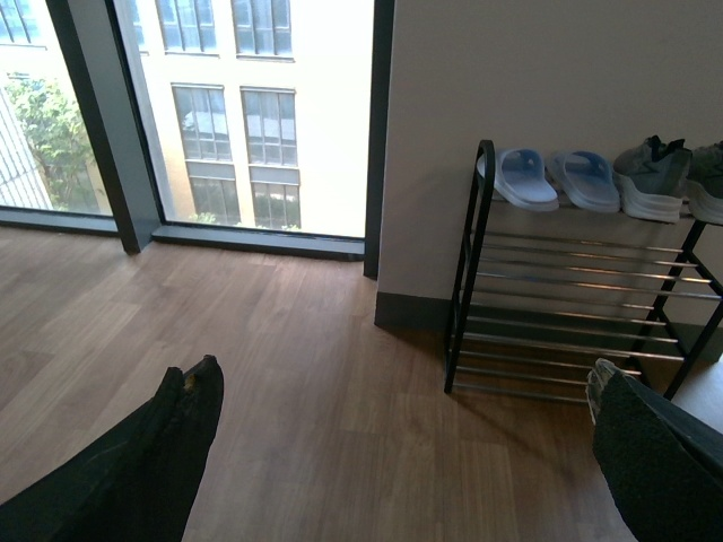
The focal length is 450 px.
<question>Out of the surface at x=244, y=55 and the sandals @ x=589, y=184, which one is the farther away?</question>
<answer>the surface at x=244, y=55</answer>
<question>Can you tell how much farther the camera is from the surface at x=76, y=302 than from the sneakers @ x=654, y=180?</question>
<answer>0.57m</answer>
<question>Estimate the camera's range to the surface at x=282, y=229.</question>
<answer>1.58m</answer>
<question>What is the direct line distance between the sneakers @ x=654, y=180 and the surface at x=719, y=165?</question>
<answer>0.10m</answer>
